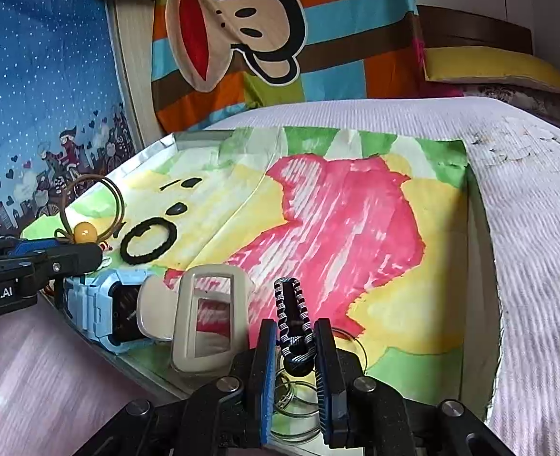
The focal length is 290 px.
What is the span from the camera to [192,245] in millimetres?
216

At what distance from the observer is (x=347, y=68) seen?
3.780ft

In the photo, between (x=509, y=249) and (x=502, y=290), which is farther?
(x=509, y=249)

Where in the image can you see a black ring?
(149,242)

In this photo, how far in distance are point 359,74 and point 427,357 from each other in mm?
1292

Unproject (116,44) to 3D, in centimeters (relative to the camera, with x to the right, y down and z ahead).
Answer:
(-70.1, -80.3, 92.7)

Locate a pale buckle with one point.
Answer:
(210, 318)

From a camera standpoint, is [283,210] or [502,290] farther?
[283,210]

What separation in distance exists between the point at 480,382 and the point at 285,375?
0.089 m

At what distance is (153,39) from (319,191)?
4.640 feet

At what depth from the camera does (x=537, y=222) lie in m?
0.160

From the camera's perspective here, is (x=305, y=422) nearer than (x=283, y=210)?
Yes

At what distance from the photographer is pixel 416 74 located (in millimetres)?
956

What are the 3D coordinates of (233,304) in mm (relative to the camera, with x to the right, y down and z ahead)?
(-22, 35, 131)

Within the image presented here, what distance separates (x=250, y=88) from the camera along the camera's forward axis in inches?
45.07

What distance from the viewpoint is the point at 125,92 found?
3.493ft

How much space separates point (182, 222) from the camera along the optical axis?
24.3 cm

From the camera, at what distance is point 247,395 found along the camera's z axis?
72 millimetres

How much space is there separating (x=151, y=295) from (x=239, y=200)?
0.484 ft
